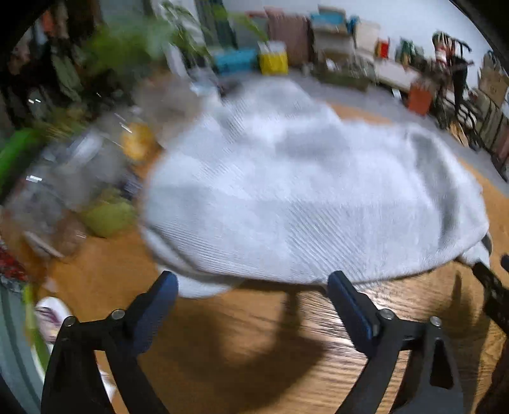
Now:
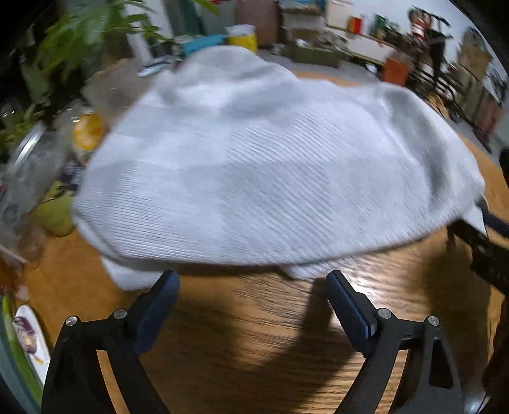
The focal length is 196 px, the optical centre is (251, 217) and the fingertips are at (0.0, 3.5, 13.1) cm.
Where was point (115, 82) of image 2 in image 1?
[163, 95]
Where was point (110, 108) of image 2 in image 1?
[159, 119]
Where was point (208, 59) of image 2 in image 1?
[263, 95]
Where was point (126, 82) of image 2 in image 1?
[174, 97]
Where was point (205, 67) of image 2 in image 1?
[261, 102]
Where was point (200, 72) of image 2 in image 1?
[256, 106]
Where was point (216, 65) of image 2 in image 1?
[270, 101]
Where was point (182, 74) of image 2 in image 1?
[239, 104]
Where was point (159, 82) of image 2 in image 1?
[214, 106]
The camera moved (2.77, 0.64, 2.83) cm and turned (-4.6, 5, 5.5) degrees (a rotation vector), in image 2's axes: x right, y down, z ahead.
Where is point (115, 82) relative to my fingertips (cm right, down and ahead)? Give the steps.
Match in image 1: (163, 95)
Lens distortion: too large to triangulate
Depth by eye ≈ 15.3 cm
Right of the camera ≈ -16.7 cm
Down from the camera ≈ -16.6 cm
Offset = (right, down, depth) - fingertips = (-16.7, -16.6, 15.3) - (0.0, 3.5, 13.1) = (-16.7, -20.1, 2.2) cm
Between the fingers? no
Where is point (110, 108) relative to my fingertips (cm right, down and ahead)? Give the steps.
Match in image 1: (159, 119)
Lens distortion: too large to triangulate
Depth by eye ≈ 17.7 cm
Right of the camera ≈ -18.4 cm
Down from the camera ≈ -14.4 cm
Offset = (right, down, depth) - fingertips = (-18.4, -14.4, 17.7) - (0.0, 3.5, 13.1) = (-18.4, -17.9, 4.6) cm
Between the fingers? no
